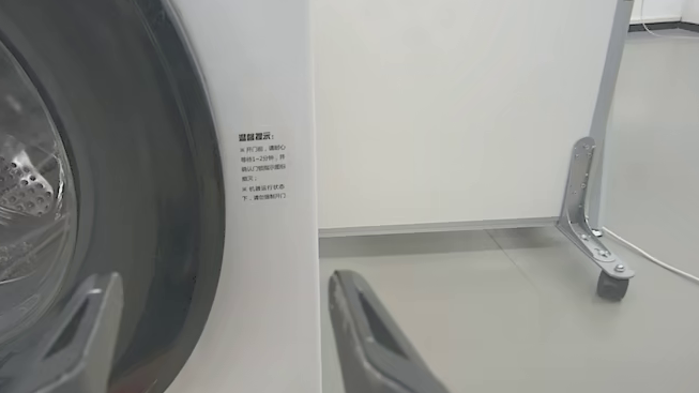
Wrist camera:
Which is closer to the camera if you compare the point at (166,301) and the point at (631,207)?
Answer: That would be the point at (166,301).
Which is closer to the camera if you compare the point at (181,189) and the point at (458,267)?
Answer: That would be the point at (181,189).
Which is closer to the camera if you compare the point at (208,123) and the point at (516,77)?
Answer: That would be the point at (208,123).
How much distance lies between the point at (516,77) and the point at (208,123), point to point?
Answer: Around 85.3 centimetres.
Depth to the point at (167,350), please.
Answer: Close to 34.3 centimetres.
